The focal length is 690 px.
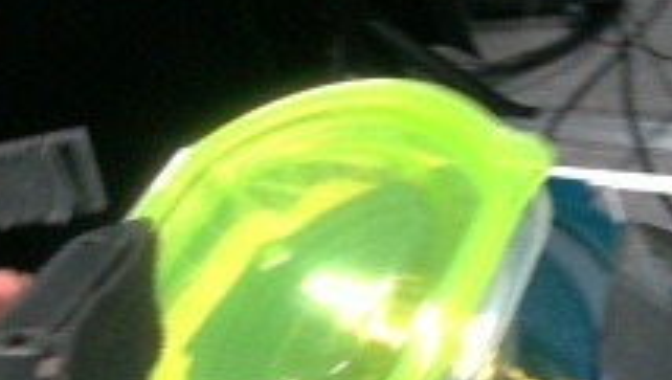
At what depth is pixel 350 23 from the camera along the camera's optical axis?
150.5 cm

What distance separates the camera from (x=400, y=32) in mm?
1532

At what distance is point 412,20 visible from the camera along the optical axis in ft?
5.154

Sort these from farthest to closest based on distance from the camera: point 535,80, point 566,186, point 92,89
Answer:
point 535,80 → point 92,89 → point 566,186

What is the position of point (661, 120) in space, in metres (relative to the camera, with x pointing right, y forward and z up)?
(0.650, 1.397, 0.137)

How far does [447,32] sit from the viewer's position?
1564mm

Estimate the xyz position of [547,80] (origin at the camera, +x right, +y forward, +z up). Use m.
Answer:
(0.494, 1.630, 0.255)

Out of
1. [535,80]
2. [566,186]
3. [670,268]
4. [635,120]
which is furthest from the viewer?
[535,80]

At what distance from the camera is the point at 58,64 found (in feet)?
3.770

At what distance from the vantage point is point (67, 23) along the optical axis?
1.150 metres

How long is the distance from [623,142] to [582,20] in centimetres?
41.0

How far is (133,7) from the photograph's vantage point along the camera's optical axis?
123.5 cm

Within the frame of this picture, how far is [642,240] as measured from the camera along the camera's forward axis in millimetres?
95

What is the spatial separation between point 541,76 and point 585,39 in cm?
13.2

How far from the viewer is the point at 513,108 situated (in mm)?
1538

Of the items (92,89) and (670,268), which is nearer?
(670,268)

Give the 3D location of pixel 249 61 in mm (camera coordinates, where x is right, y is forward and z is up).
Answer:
(-181, 1444, 268)

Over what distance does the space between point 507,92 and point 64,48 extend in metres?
1.002

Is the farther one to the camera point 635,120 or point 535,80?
point 535,80

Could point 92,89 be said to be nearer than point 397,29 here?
Yes

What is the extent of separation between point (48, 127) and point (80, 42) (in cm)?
15.5

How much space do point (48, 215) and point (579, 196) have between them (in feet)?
0.525

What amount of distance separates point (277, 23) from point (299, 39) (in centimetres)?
5.8
